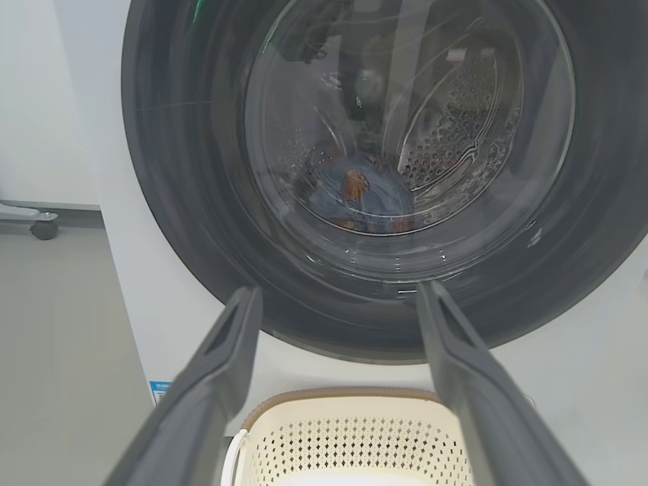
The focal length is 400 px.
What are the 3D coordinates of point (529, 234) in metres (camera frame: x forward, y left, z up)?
(0.380, -0.201, 0.009)

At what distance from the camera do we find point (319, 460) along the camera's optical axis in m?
0.52

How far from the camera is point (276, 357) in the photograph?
482mm

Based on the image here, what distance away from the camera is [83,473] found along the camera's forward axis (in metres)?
0.47

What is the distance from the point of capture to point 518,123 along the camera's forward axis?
363 millimetres

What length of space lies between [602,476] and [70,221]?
123.3cm

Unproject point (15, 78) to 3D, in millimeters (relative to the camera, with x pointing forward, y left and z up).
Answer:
(870, 680, 366)

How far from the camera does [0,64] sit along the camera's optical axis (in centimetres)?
85.8

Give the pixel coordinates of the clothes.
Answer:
(362, 192)

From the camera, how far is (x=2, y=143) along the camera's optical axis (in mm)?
951

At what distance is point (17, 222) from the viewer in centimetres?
100.1

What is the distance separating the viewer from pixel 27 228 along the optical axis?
98.7cm
